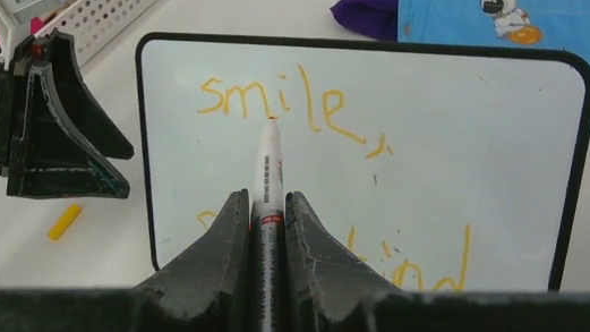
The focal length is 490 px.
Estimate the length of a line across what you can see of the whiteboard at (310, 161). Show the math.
True size ≈ 29.5 cm
Endpoints: (144, 154), (580, 174)
Size in pixels = √((580 - 144)² + (174 - 154)²) = 436 px
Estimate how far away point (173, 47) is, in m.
0.350
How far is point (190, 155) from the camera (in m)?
0.370
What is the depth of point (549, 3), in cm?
50.4
